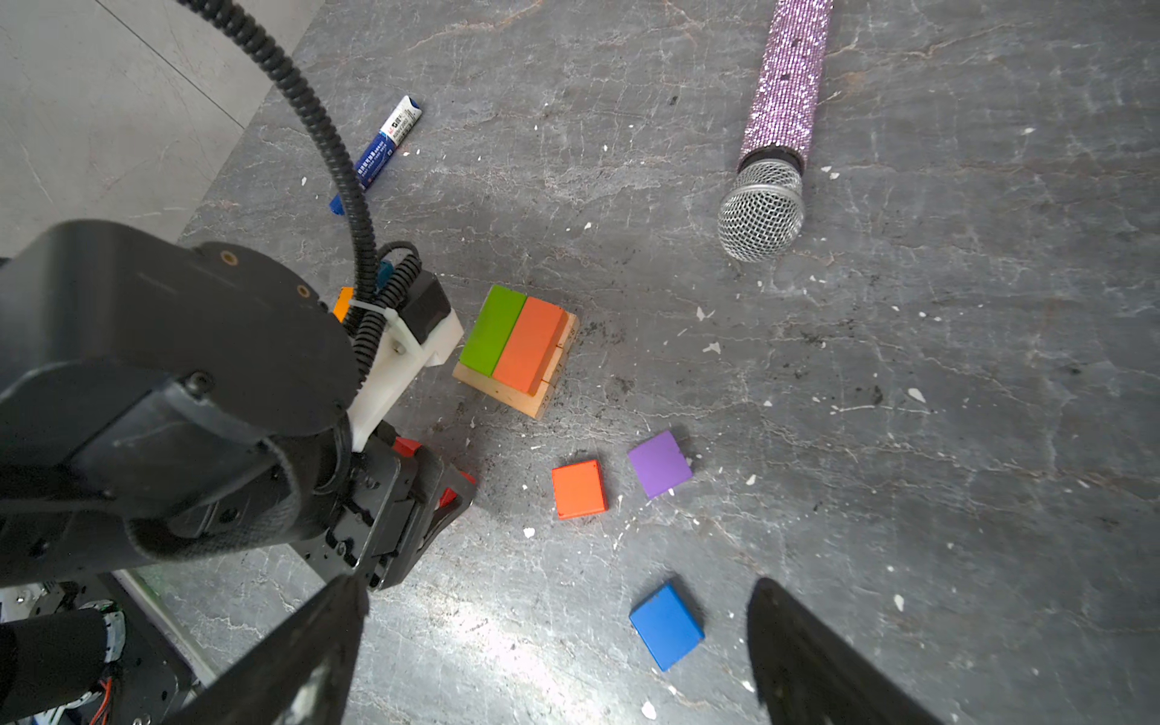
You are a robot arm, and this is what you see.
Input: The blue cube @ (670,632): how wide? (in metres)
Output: 0.029 metres.
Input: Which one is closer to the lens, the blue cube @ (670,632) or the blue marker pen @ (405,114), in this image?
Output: The blue cube.
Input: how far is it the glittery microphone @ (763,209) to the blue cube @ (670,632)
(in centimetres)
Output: 23.0 centimetres.
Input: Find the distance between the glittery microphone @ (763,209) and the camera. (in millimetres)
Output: 237 millimetres.
